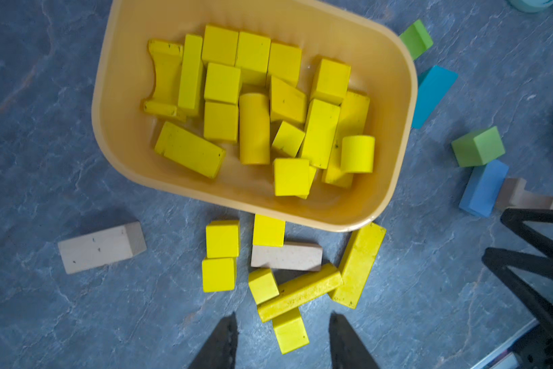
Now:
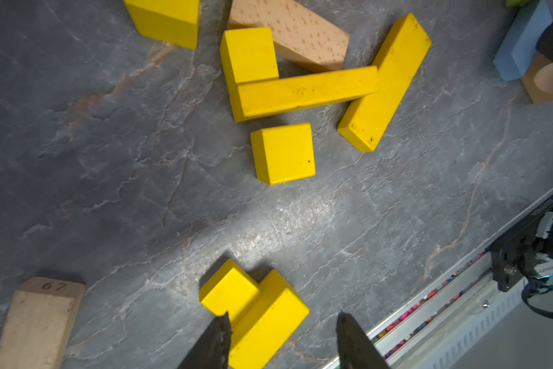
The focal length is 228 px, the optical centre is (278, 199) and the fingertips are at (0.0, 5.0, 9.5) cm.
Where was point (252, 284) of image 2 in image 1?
out of view
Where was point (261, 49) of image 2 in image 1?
[268, 284]
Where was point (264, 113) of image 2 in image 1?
[273, 316]
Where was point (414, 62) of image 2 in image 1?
[375, 245]
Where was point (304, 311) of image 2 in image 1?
out of view
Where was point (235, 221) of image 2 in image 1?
[269, 362]
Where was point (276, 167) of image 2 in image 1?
[284, 344]
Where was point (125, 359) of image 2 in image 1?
out of view
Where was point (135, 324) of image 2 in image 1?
out of view
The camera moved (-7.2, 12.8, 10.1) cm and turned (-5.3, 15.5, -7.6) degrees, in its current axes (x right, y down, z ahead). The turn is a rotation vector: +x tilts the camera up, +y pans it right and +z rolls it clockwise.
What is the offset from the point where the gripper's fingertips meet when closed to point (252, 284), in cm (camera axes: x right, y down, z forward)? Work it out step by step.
In image 1: out of view, so can't triangulate
Depth by eye ≈ 15.5 cm
Right of the camera ≈ -1.7 cm
Down from the camera ≈ 5.4 cm
From the fingertips = (right, down, depth) - fingertips = (-1.7, 5.4, 15.5) - (0.0, 5.0, 9.5) = (-1.7, 0.4, 6.0) cm
Would closing now pinch that exact spot? no
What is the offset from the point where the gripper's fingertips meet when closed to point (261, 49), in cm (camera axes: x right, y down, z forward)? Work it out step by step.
In image 1: (268, 284)
Lens distortion: small, but non-square pixels can throw off triangulation
Depth by eye ≈ 12.3 cm
Right of the camera ≈ -0.9 cm
Down from the camera ≈ -7.6 cm
From the fingertips = (right, down, depth) - fingertips = (-0.9, -7.6, 12.3) - (0.0, 5.0, 9.5) = (-0.9, -12.6, 2.8) cm
Would closing now pinch that exact spot? no
